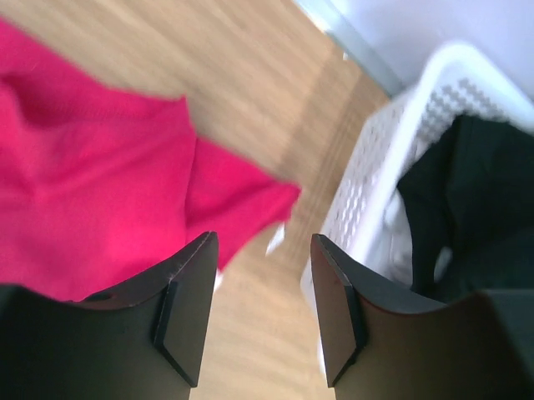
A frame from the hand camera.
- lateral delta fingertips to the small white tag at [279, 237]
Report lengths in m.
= right by 0.012
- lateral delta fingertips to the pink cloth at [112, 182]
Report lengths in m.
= left by 0.109
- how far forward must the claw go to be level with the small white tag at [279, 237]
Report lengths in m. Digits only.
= 0.087
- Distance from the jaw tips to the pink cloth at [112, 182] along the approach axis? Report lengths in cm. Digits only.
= 7.5
